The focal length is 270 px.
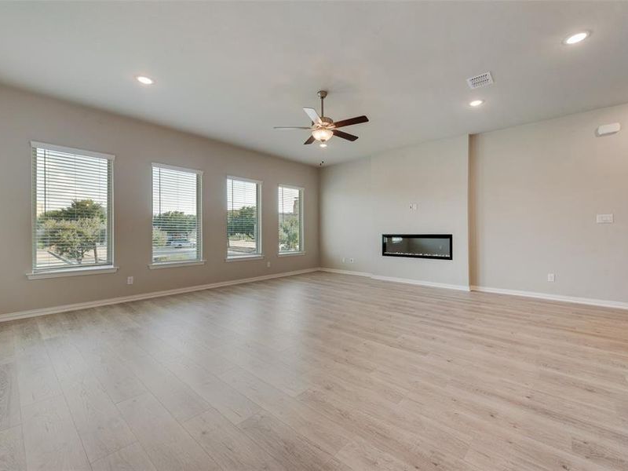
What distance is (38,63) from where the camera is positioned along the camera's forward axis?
10.2 feet

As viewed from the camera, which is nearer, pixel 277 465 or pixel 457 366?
pixel 277 465

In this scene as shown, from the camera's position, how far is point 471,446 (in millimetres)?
1440

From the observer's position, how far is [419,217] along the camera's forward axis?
586 centimetres

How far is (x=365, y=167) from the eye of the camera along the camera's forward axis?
701cm

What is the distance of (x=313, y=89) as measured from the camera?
3.55m

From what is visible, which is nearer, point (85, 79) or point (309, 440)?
point (309, 440)

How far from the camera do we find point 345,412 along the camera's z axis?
68.9 inches

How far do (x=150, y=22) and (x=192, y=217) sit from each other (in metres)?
3.48

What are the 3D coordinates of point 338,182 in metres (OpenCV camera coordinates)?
(0.71, -1.49, 7.59)

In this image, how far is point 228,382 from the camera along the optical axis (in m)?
2.13

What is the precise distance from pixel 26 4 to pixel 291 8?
7.16 ft

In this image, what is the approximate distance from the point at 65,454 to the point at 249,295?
352cm

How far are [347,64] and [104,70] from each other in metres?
2.81

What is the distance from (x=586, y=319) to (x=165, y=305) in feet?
19.6

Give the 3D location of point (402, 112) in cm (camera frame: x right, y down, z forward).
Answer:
(140, -194, 422)

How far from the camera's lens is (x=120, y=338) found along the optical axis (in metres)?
3.02

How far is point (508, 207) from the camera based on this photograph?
4.83 meters

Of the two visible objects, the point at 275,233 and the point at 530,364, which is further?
the point at 275,233

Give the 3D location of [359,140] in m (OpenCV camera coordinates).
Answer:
(0.94, -1.96, 5.59)

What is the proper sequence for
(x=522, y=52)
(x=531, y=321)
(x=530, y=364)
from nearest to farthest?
(x=530, y=364)
(x=522, y=52)
(x=531, y=321)

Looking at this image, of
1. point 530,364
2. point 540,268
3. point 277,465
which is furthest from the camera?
point 540,268

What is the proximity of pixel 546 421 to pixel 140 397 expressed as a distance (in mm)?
2682
